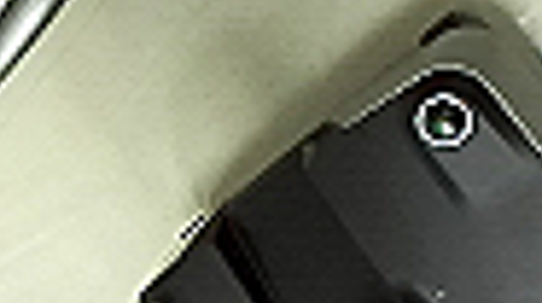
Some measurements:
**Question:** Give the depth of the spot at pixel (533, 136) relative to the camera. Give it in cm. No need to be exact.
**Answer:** 50 centimeters

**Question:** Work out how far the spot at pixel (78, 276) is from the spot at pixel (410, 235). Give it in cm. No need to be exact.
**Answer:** 102 centimeters

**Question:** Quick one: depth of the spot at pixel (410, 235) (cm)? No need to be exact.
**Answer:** 59 centimeters

